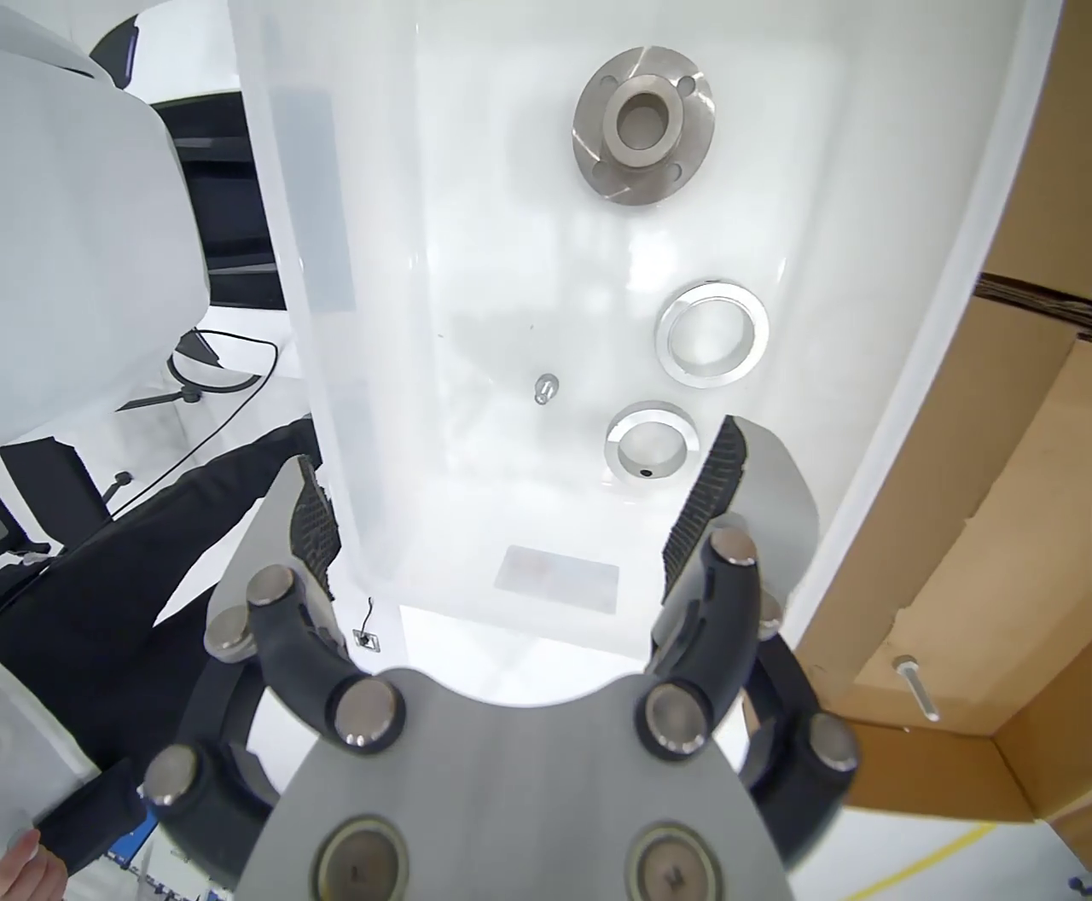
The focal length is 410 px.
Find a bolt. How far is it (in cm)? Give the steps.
Location: (917, 688)
Edges: (900, 656), (939, 719)
Span in the image = sqrt((939 - 900)**2 + (719 - 656)**2) = 74 px
Actual span ~ 4.2 cm
Depth = focal length * actual span / span in the image = 410 * 4.2 / 74 = 23.3 cm
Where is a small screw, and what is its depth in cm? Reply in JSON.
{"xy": [546, 387], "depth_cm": 22.6}
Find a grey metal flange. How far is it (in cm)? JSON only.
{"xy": [641, 126], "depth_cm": 15.1}
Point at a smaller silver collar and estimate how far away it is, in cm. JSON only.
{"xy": [652, 442], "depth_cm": 23.0}
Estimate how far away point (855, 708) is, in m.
0.29
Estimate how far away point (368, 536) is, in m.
0.20
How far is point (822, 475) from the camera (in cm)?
21.7
